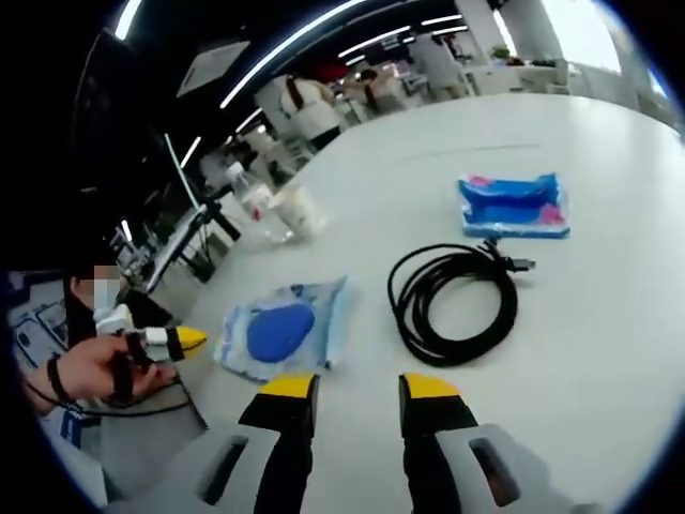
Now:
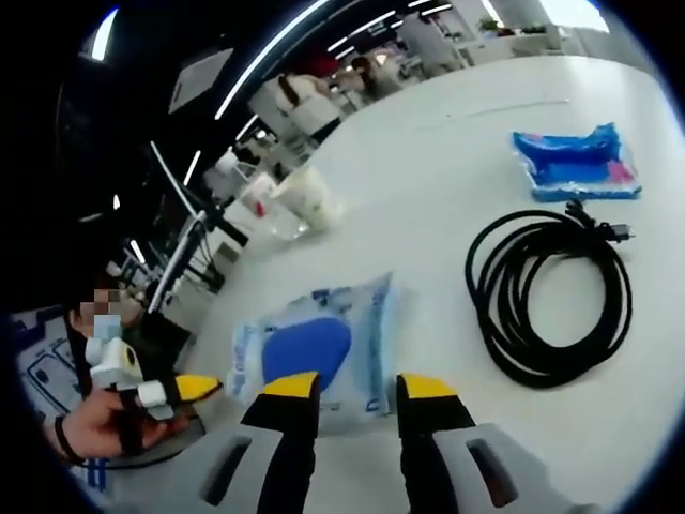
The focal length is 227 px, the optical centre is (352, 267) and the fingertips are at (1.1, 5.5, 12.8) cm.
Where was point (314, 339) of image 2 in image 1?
[287, 320]
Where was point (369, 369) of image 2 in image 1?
[322, 342]
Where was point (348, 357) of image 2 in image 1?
[310, 333]
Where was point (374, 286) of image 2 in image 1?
[334, 284]
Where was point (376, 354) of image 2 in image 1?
[327, 331]
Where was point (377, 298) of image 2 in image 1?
[334, 292]
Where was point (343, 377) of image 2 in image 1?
[304, 347]
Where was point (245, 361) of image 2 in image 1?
[233, 335]
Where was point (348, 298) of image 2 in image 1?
[315, 291]
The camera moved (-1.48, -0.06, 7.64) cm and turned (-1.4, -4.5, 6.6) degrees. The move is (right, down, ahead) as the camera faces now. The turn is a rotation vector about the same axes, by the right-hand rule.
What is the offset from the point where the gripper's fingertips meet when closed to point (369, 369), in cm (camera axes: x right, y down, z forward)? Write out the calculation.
Match in image 1: (322, 342)
Lens distortion: too large to triangulate
Depth by eye ~ 13.6 cm
Right of the camera ~ 1.1 cm
Down from the camera ~ 6.6 cm
Offset = (right, down, depth) - fingertips = (1.1, 6.6, 13.6) - (1.1, 5.5, 12.8) = (0.0, 1.1, 0.8) cm
Is that point where the fingertips would close? maybe
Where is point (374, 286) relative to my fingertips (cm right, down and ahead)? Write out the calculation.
Match in image 1: (334, 284)
Lens distortion: small
With the camera's turn undone = (334, 284) rotated by (1.4, 4.5, -6.6) degrees = (354, 279)
Parallax in x = 354 - 374 = -20 px
Pixels from centre = 354 - 352 = 2 px
Depth = (focal length * move right - pixels from centre * move ahead) / parallax = (227 * (-1.48) - 2 * 7.64) / (-20) = (-335.96 - 15.28) / (-20) = -351.24 / (-20) = 17.6 cm
Right of the camera = (x - centre x) * depth / focal length = (374 - 352) * 17.6 / 227 = 1.7 cm
Down from the camera = (y - centre y) * depth / focal length = (286 - 267) * 17.6 / 227 = 1.5 cm
Offset = (right, down, depth) - fingertips = (1.7, 1.5, 17.6) - (1.1, 5.5, 12.8) = (0.6, -4.0, 4.8) cm
Is that point where the fingertips would close? no
